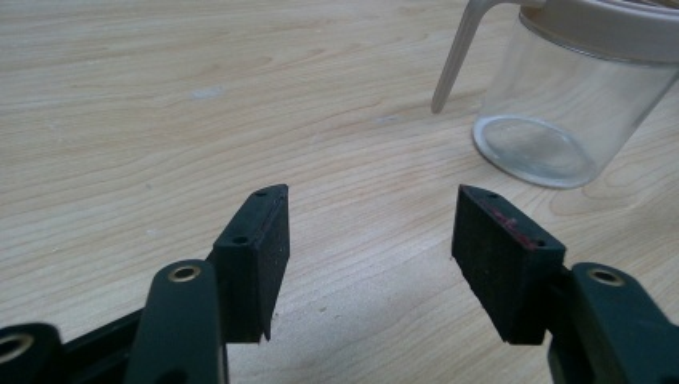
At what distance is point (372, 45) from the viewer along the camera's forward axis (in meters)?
0.319

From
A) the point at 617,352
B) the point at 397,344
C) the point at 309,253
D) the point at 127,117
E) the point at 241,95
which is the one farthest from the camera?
the point at 241,95

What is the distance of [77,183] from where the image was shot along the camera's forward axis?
17.4cm

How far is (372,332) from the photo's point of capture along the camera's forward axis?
13.3 cm

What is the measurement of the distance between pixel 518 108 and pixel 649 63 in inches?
2.10

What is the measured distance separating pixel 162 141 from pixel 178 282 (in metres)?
0.164

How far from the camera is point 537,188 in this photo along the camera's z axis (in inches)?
7.80

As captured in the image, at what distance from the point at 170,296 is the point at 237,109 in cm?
19.0

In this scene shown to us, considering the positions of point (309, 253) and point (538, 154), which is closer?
point (309, 253)

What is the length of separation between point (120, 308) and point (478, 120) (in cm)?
21.3

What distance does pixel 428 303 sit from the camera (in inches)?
5.62

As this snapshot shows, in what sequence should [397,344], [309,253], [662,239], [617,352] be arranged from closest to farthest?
[617,352] < [397,344] < [309,253] < [662,239]

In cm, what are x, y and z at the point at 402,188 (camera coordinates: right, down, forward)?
(3.4, -0.2, 19.0)

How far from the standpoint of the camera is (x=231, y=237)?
0.239ft

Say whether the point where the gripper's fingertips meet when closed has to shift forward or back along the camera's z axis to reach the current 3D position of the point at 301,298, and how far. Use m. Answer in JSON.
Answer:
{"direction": "forward", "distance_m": 0.027}

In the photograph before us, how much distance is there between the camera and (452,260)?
0.159 metres

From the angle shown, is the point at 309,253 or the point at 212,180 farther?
the point at 212,180

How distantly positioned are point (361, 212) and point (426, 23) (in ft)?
0.942

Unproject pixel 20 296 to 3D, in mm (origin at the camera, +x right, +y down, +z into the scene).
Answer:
(-122, 40, 132)

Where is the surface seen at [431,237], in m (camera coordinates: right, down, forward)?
(0.044, 0.022, 0.167)

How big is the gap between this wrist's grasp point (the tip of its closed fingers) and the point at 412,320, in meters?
0.053

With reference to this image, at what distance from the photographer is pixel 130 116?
0.712 ft

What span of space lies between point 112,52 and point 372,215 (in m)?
0.252

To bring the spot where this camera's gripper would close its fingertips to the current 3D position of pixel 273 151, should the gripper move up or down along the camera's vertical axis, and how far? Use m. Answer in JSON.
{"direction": "up", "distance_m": 0.032}

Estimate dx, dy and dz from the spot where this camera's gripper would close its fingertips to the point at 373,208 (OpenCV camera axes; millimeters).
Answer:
(8, 1, 64)

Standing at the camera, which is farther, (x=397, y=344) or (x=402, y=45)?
(x=402, y=45)

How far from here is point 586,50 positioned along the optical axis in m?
0.148
